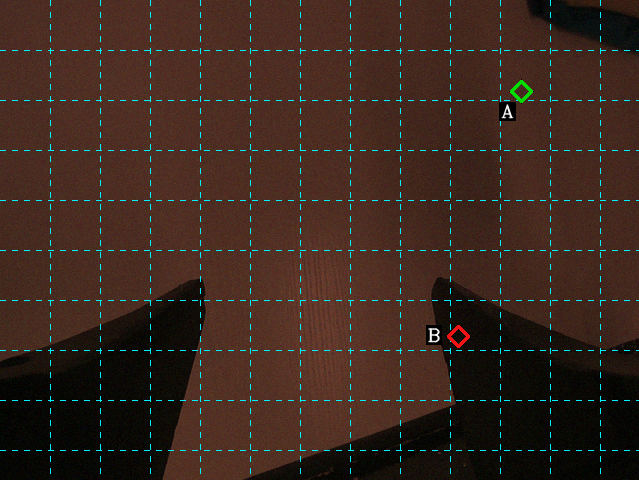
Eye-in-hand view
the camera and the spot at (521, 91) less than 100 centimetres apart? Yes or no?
yes
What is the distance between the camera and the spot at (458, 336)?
12.4 centimetres
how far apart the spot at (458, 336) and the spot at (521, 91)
43.1 centimetres
